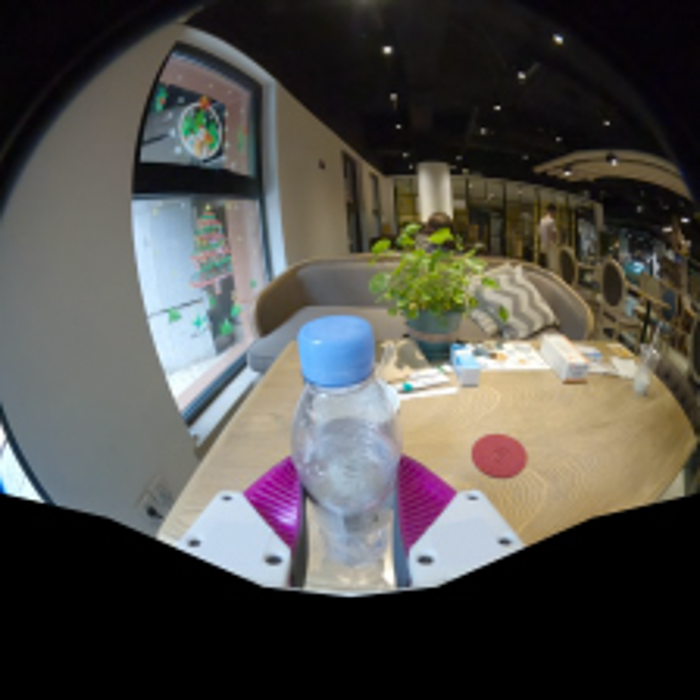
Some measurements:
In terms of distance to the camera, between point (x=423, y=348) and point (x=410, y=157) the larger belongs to point (x=410, y=157).
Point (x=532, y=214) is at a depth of 4280 mm.
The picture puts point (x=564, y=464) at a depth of 281 mm.
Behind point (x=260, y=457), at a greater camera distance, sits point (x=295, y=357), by 306 mm.
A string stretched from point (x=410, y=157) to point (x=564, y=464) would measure 5381 mm.
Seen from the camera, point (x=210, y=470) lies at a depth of 339 mm.
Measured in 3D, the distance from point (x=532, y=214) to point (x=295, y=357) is 6099 mm.
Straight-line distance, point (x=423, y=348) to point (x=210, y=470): 497 mm.
